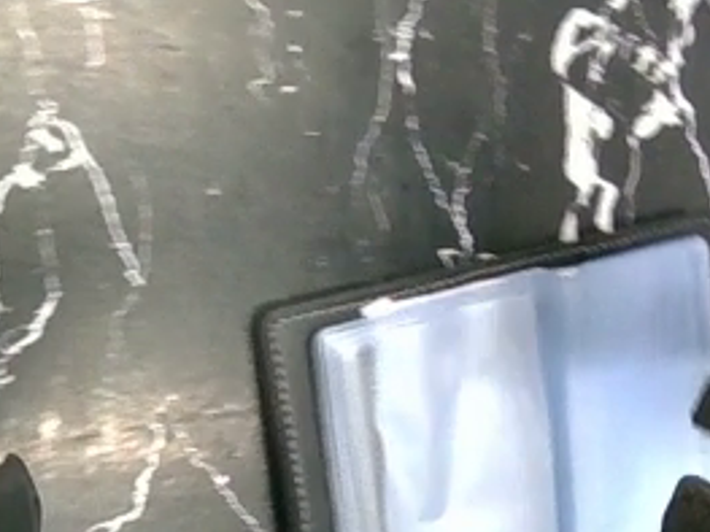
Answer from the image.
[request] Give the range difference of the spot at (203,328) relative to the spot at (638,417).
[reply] -2.4 inches
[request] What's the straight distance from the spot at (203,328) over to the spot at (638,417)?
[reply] 5.2 inches
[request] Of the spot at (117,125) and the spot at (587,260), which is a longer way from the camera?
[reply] The spot at (587,260)
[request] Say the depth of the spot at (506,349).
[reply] 10.6 inches
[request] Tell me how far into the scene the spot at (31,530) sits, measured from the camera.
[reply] 5.8 inches
